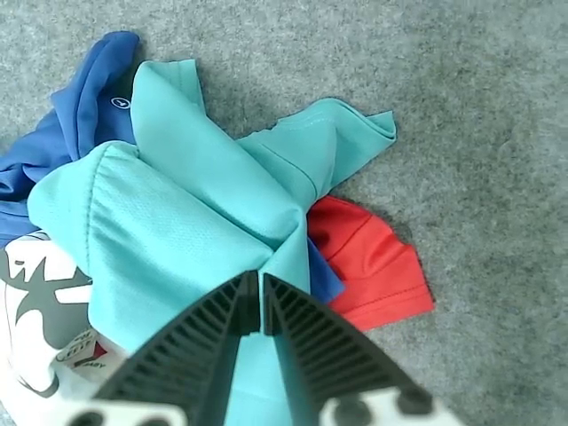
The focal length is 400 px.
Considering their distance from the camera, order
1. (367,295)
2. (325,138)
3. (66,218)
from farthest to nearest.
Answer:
(367,295)
(325,138)
(66,218)

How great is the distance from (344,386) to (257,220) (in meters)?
0.11

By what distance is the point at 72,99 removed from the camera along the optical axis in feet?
0.78

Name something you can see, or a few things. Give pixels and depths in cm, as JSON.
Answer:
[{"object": "red shirt", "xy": [373, 270], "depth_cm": 25.0}, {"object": "white printed shirt", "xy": [40, 311], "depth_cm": 18.2}, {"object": "blue shirt", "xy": [80, 115], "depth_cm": 23.5}, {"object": "teal shirt", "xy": [177, 213], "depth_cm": 16.9}]

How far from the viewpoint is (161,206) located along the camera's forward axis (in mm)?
167

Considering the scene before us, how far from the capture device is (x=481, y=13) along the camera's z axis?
0.26 meters

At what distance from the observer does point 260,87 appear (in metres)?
0.28

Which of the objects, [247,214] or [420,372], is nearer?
[247,214]

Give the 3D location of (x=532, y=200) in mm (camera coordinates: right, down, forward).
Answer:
(159, -9, 255)

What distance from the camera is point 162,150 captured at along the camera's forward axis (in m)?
0.19

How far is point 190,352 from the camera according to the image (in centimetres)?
9.2

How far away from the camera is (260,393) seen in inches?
6.71

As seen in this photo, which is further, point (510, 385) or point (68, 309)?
point (510, 385)

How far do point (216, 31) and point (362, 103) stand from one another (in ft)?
0.37

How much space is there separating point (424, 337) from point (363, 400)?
211 millimetres

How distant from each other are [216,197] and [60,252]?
81 mm

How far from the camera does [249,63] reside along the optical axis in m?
0.28

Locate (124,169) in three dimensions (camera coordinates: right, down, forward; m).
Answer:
(-0.065, -0.019, 0.166)
